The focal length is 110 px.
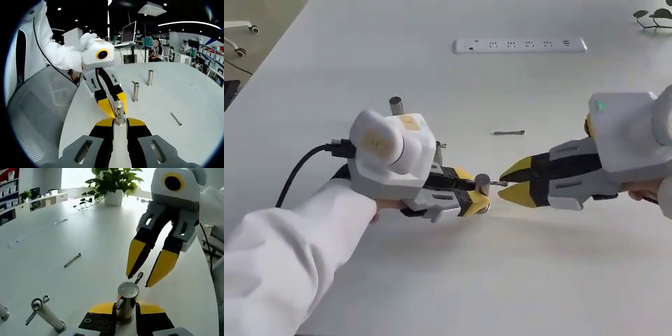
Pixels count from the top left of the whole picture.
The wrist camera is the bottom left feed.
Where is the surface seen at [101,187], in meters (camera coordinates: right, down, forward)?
(-0.076, -0.423, 0.647)

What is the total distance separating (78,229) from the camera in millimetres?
372

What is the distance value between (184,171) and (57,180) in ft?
15.79

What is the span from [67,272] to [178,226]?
203 millimetres

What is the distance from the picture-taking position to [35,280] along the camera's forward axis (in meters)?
0.17

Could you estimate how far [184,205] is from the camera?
0.422ft

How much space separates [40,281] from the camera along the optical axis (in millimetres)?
174

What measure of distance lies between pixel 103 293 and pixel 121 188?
2.232 ft

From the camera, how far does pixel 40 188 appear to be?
3883mm

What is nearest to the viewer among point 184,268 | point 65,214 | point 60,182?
point 184,268

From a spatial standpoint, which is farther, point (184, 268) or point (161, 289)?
point (184, 268)

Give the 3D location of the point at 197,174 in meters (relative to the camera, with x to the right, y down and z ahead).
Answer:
(0.116, -0.114, 0.092)

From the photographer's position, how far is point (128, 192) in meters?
0.76

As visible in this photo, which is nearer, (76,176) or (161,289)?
(161,289)

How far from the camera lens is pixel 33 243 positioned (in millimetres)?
286

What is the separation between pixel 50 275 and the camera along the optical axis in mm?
190

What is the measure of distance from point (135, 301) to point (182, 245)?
87 mm
